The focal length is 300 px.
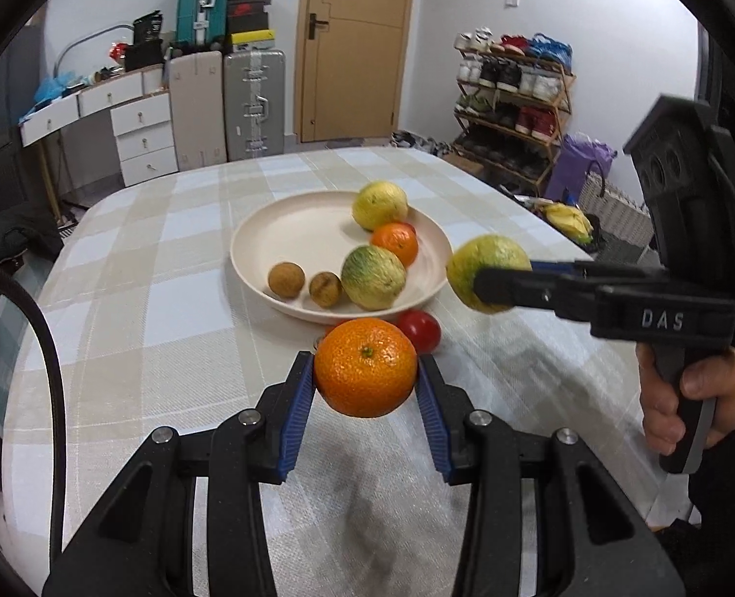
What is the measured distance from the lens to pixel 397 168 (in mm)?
590

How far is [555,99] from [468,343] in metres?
1.82

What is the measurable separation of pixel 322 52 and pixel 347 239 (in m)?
2.63

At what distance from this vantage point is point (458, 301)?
0.30 metres

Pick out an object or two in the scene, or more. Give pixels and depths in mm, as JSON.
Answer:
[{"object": "yellow-green guava", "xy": [485, 269], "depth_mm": 125}, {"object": "red cherry tomato", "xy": [420, 330], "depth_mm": 221}, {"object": "checked table", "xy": [153, 318], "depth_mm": 240}, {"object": "orange", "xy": [365, 367], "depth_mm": 103}, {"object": "cream plate", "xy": [256, 240], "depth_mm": 325}]

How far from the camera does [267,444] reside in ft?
0.23

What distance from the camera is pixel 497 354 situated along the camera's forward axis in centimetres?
25.5

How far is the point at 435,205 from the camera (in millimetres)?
467

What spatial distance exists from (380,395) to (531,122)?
6.600 feet

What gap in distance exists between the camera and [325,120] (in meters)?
2.44

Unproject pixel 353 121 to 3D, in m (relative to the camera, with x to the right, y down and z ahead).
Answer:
(-0.139, -1.732, 2.570)

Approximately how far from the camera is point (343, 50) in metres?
2.00

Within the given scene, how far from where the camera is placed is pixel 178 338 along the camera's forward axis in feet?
0.75

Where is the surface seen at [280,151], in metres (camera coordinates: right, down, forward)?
(-0.638, -1.060, 1.929)

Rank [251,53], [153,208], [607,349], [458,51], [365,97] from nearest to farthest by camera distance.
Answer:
[607,349]
[153,208]
[251,53]
[458,51]
[365,97]

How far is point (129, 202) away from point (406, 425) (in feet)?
1.95

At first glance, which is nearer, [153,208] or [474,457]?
[474,457]

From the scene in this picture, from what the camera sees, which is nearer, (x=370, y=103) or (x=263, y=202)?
(x=263, y=202)
